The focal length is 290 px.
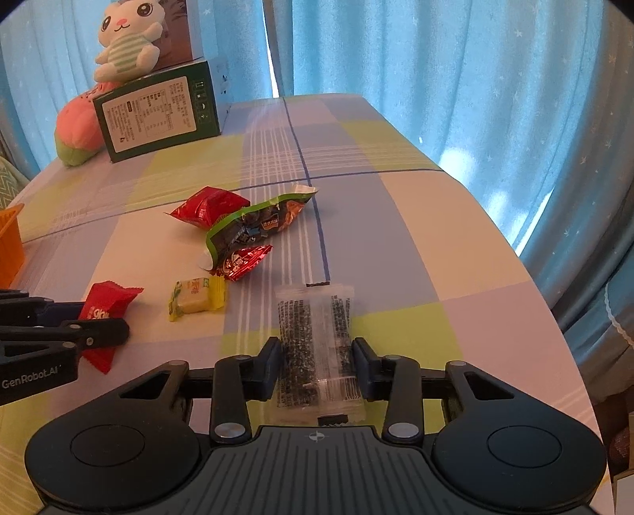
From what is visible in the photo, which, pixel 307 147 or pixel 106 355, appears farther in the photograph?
pixel 307 147

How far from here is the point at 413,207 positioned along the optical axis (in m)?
0.271

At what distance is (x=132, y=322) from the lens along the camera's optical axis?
0.192 m

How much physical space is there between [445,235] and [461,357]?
119 millimetres

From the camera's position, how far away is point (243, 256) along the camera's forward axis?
0.637 feet

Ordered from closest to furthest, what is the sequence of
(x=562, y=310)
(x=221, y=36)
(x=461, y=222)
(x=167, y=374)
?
(x=167, y=374) < (x=461, y=222) < (x=221, y=36) < (x=562, y=310)

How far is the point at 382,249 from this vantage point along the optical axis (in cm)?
23.4

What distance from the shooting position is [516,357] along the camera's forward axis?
0.162m

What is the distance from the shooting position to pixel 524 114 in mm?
530

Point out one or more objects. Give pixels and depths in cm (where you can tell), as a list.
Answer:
- clear packet (314,349)
- orange bin (10,241)
- blue curtains (455,87): 55.5 cm

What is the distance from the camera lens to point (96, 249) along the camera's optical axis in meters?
0.249

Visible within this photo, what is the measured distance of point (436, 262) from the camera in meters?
0.224

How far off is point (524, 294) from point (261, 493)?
0.238m

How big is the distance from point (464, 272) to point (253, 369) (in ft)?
0.610

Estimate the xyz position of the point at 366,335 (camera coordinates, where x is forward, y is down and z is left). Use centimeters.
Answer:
(18.3, 3.9, -3.1)

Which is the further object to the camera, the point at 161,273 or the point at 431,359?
the point at 161,273

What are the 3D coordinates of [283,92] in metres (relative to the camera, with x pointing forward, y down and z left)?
(0.604, -0.431, 0.077)

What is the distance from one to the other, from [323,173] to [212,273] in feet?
0.563
